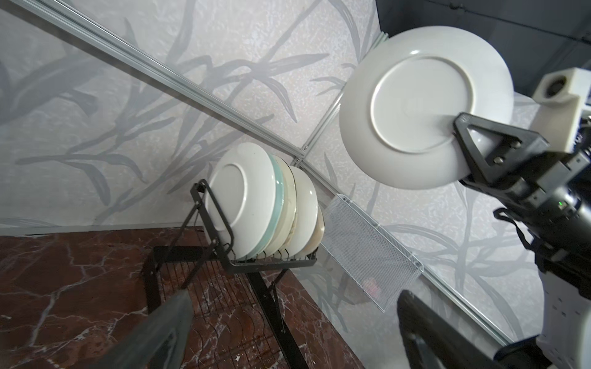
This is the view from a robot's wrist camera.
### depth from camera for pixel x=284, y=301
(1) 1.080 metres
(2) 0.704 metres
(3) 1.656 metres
(2) 0.704 metres

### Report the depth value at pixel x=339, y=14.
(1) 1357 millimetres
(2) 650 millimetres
(2) 650 millimetres

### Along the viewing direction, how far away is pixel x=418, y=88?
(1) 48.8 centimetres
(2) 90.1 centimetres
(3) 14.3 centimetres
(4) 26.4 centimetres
(4) 26.4 centimetres

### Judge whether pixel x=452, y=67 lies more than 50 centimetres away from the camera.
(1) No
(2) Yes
(1) No

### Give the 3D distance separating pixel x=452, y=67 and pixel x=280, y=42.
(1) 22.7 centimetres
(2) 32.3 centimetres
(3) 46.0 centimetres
(3) 46.0 centimetres

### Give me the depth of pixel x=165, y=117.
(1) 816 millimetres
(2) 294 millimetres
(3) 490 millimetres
(3) 490 millimetres

